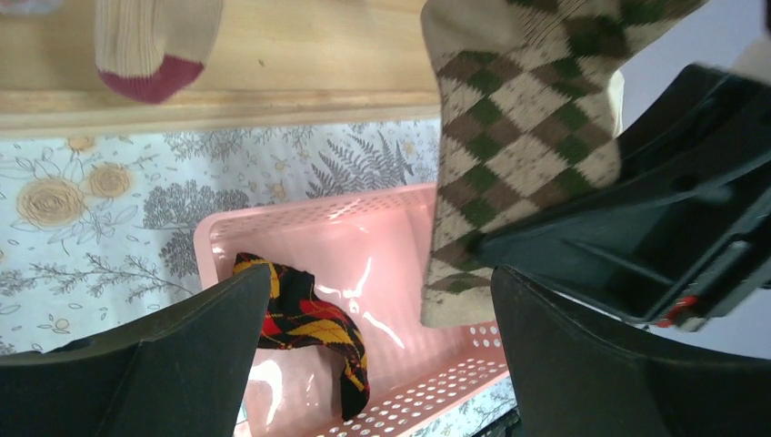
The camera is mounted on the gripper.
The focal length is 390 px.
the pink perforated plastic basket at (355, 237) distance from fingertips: 28.2 centimeters
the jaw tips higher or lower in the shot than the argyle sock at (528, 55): lower
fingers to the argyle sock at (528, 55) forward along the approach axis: 8.5 centimeters
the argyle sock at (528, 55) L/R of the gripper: right
